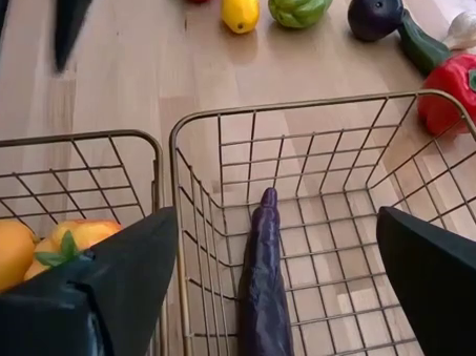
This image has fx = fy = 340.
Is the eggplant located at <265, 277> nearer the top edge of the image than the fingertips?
no
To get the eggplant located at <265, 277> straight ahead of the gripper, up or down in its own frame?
down
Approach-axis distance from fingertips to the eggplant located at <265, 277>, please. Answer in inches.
5.0 in
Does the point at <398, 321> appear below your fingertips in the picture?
yes
